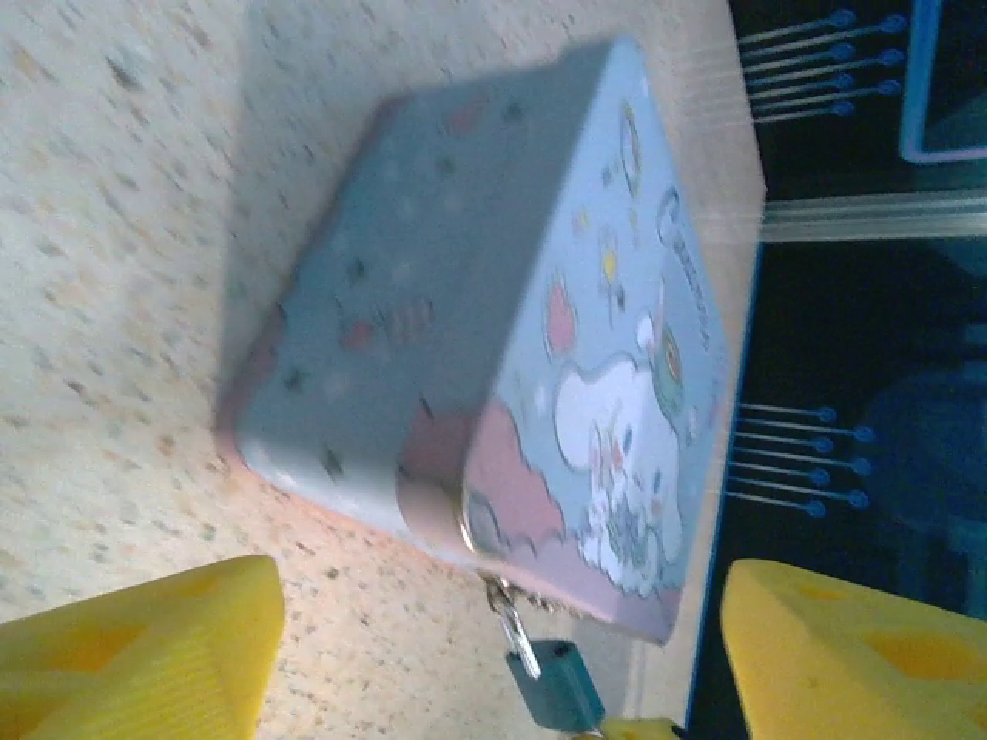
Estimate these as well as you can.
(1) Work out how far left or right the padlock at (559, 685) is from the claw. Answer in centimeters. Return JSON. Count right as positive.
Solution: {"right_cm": 1.8}
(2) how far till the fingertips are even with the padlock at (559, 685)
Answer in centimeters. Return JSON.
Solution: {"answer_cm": 5.0}
